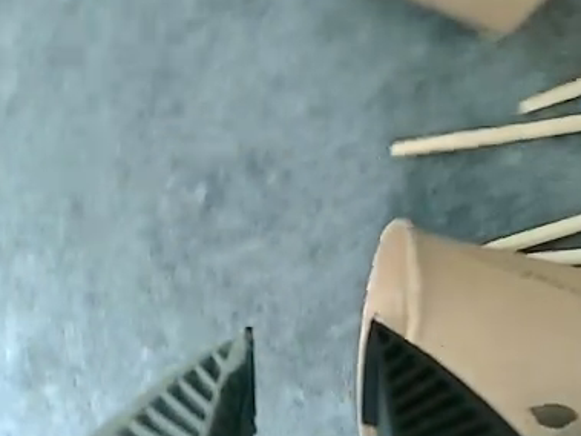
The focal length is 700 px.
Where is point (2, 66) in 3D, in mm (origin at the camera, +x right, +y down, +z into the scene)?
(-98, -52, 243)

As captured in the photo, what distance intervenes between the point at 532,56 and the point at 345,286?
3.90 inches

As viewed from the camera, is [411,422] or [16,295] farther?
[16,295]

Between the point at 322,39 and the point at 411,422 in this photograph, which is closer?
the point at 411,422

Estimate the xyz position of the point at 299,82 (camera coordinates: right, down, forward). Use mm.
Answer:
(3, -46, 235)

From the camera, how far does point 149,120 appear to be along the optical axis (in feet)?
0.797

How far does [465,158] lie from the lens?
0.766 ft

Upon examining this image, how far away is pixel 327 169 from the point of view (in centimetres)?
24.0

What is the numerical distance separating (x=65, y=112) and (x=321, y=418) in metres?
0.140

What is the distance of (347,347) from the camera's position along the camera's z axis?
0.817 ft

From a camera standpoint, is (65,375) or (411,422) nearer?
(411,422)

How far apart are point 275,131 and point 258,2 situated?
0.139ft

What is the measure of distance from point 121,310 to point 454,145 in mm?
133

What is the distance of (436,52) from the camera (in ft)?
0.747

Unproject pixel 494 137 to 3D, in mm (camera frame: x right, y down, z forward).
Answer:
(67, -26, 227)

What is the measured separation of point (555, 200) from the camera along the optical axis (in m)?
0.233

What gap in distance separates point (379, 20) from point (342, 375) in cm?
12.4

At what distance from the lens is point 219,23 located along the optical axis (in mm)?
234

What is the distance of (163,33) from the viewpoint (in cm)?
23.7

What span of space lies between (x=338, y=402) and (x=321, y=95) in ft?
0.358

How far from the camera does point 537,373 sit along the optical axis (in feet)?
0.568
